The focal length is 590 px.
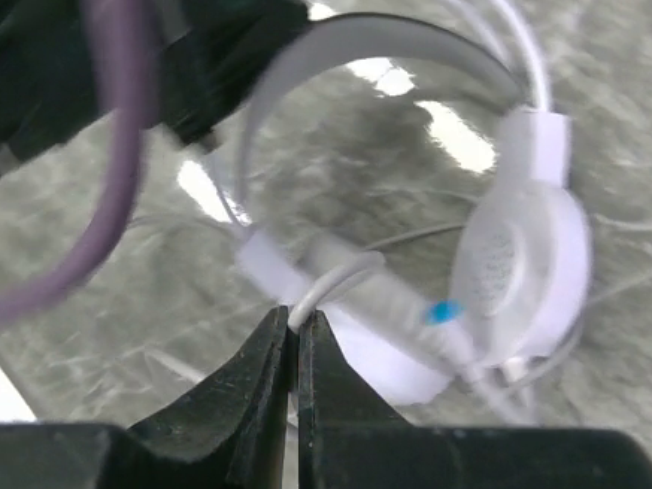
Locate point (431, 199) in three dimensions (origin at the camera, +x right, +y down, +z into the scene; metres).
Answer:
(0.065, -0.028, 0.363)

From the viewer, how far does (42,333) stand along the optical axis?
0.46 m

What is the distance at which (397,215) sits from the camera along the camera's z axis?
0.37 meters

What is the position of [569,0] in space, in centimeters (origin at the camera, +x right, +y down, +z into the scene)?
(14.0, -14.1, 34.0)

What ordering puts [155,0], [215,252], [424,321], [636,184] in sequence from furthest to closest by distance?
[215,252], [636,184], [424,321], [155,0]

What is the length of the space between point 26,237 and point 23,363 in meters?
0.10

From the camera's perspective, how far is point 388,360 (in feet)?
0.83

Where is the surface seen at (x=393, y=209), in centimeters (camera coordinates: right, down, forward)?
(4.2, -2.2, 37.1)

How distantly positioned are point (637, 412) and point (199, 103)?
28.5 centimetres

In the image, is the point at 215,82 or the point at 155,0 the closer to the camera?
the point at 155,0

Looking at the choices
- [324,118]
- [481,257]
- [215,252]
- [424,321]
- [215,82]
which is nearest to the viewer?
[215,82]

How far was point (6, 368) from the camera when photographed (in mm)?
470

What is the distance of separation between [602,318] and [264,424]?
0.30 m

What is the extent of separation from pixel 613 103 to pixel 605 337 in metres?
0.13

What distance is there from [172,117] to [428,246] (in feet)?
0.64

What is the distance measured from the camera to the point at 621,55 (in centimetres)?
33.1

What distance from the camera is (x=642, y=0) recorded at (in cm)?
32.7

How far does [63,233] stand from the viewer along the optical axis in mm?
452

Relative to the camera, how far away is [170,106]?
0.22m

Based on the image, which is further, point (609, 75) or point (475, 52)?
point (609, 75)

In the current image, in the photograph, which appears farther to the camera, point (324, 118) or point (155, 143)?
point (155, 143)

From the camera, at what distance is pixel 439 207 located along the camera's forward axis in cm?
36.2

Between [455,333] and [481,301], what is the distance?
0.02 metres
